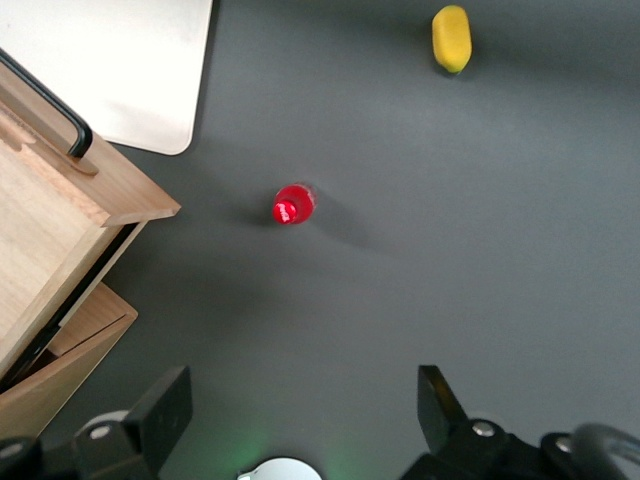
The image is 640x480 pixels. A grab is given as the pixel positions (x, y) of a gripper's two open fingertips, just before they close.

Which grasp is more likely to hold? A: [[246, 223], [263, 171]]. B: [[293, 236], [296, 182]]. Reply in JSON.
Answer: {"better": "B", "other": "misses"}

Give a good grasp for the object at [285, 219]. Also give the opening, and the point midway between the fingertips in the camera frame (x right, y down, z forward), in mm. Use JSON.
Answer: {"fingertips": [[259, 214], [319, 202]], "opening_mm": 75, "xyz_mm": [-43, -38, 465]}

